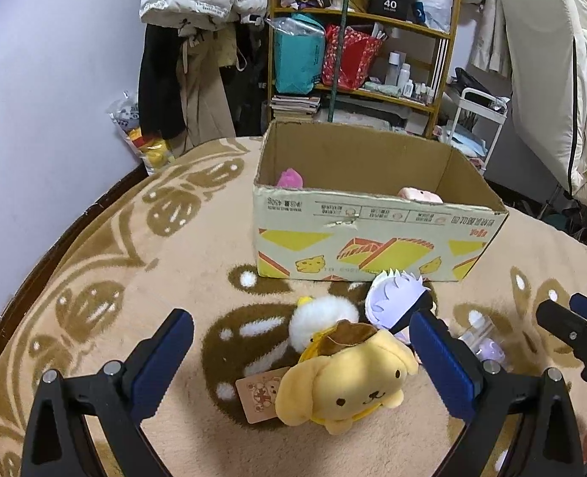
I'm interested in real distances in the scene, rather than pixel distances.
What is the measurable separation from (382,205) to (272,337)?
148 millimetres

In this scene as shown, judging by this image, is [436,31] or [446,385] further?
[436,31]

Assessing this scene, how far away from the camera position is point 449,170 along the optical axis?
30.3cm

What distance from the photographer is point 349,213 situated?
197mm

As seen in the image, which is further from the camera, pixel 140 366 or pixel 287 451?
pixel 287 451

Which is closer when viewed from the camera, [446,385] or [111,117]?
[446,385]

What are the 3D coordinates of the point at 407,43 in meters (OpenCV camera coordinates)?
(0.516, -0.896, 0.864)

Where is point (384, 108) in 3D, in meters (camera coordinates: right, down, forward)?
(0.376, -0.543, 0.951)

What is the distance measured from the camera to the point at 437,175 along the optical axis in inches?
12.68

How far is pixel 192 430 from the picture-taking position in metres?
0.160

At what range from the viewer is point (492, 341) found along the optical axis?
0.209 m

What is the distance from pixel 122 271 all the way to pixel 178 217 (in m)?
0.110

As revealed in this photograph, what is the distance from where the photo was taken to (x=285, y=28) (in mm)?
714

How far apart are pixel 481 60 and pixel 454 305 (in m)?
1.140

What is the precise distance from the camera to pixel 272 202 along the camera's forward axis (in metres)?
0.192

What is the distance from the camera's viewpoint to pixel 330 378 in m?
0.158

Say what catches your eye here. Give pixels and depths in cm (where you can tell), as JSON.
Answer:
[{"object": "crowded shelf", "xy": [402, 101], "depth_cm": 85.3}, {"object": "yellow dog plush", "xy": [344, 384], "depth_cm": 15.4}, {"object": "cream mattress", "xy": [560, 87]}, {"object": "open cardboard box", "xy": [374, 244], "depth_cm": 22.4}, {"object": "pink plush", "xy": [290, 179], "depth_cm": 29.9}, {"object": "white fluffy toy", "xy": [321, 321], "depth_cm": 19.7}]

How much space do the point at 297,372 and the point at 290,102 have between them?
1014 mm
